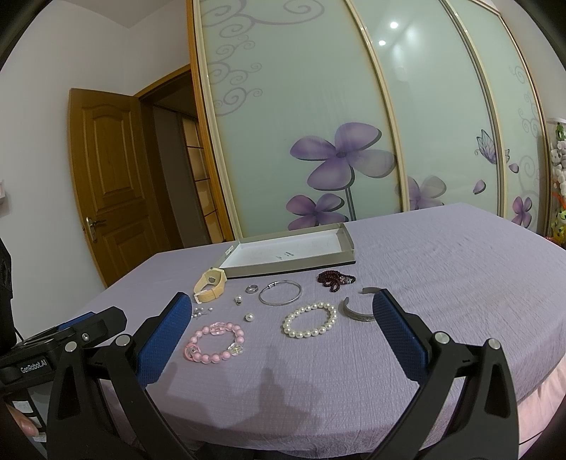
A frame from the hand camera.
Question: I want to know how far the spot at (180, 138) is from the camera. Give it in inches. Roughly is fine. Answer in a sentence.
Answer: The camera is separated from the spot at (180, 138) by 95 inches.

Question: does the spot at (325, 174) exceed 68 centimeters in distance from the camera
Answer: yep

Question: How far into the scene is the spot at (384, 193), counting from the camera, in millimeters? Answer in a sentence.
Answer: The spot at (384, 193) sits 928 millimeters from the camera.

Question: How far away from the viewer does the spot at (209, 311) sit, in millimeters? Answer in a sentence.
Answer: The spot at (209, 311) appears at a camera distance of 335 millimeters.

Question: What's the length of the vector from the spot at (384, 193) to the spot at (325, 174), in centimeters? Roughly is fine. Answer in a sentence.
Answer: The distance of the spot at (384, 193) from the spot at (325, 174) is about 29 centimeters.

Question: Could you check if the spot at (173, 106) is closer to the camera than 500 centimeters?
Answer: yep

